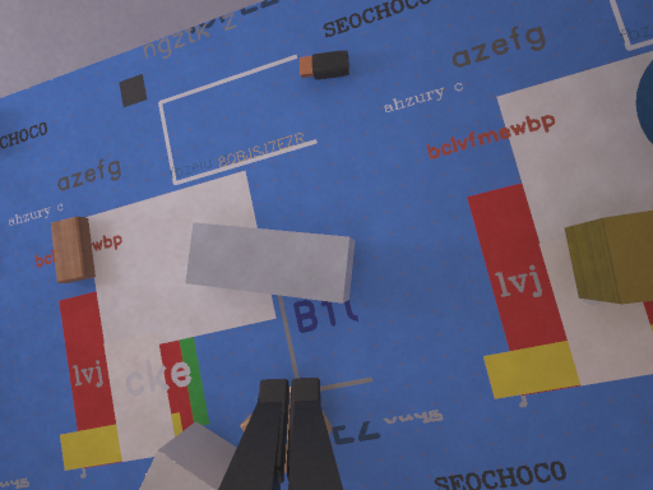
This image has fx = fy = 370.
closest to cam between the plug @ (325, 65) and the cube @ (614, 258)? Return JSON.
=> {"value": "cube"}
How far is point (110, 359) from where the picture was taken (meters)? Return JSON.
=> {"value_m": 0.279}
Find the depth of the block @ (272, 262). (Unit: meters) Return JSON.
=> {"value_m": 0.229}
